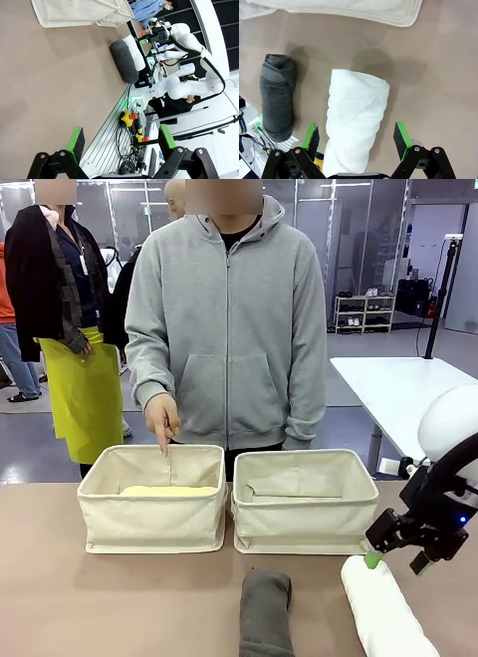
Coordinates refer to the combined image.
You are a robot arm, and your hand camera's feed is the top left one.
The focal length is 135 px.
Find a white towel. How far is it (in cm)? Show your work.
Location: (135, 52)
Opposite edges: (127, 36), (142, 69)
Apparent size = sqrt((142 - 127)^2 + (69 - 36)^2) = 36 px
Real size: about 20.7 cm
Distance from the camera = focal length * real size / apparent size = 135 * 20.7 / 36 = 77.6 cm
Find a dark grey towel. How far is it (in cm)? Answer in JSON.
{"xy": [123, 60], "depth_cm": 58.8}
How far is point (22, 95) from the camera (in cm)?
20.5
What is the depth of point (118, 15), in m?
0.529
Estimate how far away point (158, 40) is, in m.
0.708
